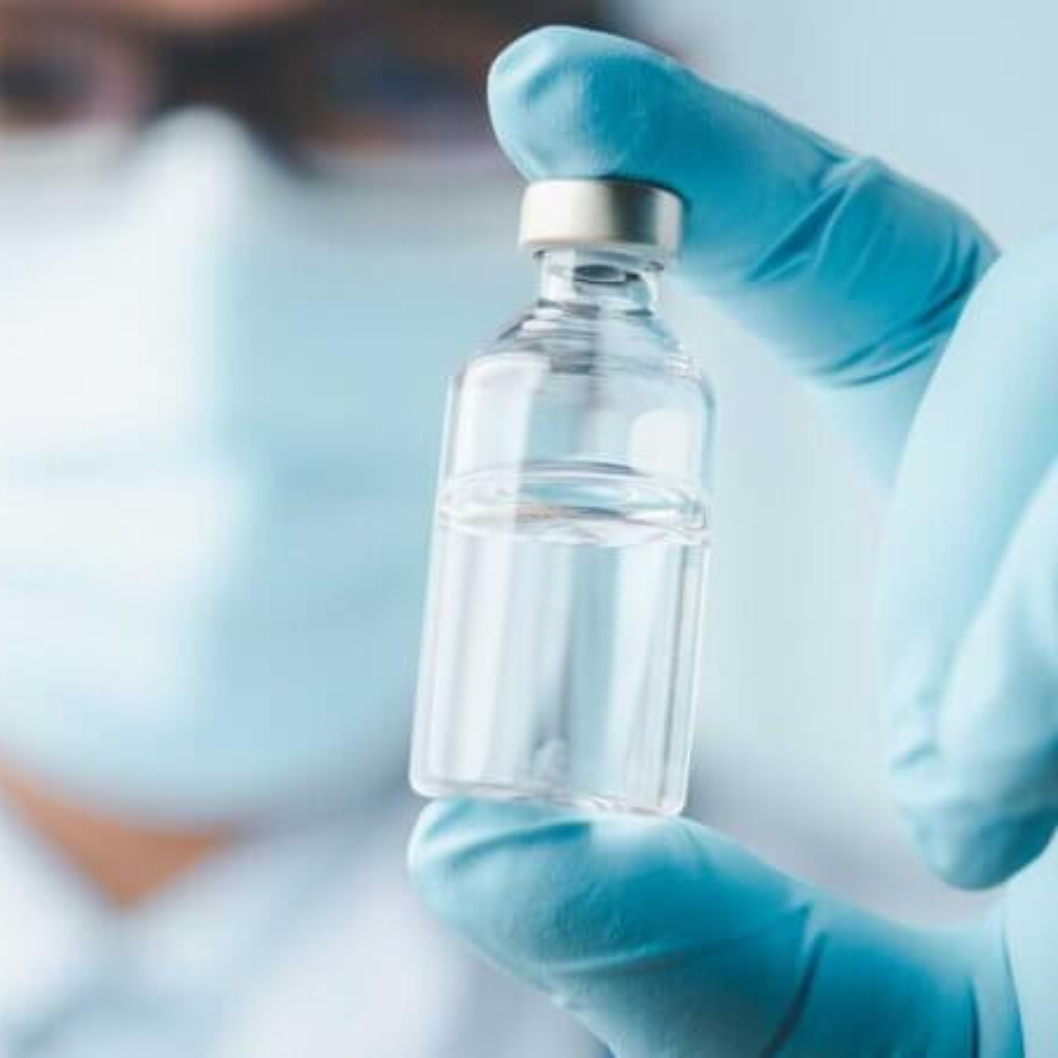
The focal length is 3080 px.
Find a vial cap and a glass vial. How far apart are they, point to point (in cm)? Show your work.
Vial cap: pixel (601, 216), depth: about 29.8 cm
Glass vial: pixel (571, 529), depth: about 32.7 cm
Offset across the image: about 3.0 cm
Depth offset = 32.7 - 29.8 = 2.9 cm
Distance = sqrt(offset across the image^2 + depth offset^2) = sqrt(3.0^2 + 2.9^2) = 4.2 cm
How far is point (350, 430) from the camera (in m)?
0.46
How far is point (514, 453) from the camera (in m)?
0.33
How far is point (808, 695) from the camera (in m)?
0.48
